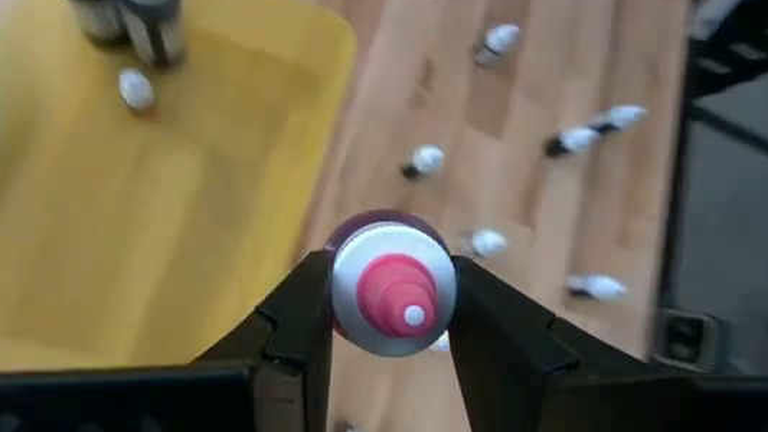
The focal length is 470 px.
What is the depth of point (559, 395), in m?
0.062
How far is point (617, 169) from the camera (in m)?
0.433
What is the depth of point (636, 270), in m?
0.420
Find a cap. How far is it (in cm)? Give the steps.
Pixel: (396, 290)
Opposite edges: (396, 254), (396, 336)
Apparent span = 336 - 254 = 82 px
Physical span ≈ 1.6 cm
Distance = focal length × physical span / apparent span = 470 × 1.6 / 82 = 9.2 cm
